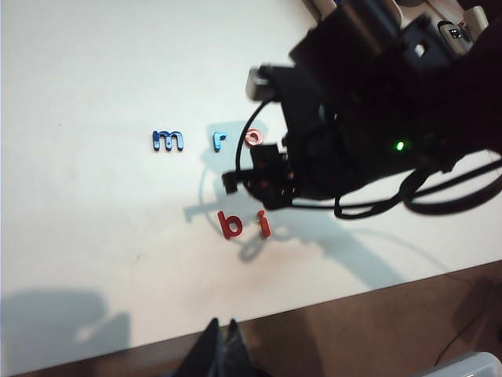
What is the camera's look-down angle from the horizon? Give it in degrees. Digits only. 62
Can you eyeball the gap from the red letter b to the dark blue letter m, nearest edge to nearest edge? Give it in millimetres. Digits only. 86
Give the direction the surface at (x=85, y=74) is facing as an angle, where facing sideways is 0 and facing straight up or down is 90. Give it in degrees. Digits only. 90
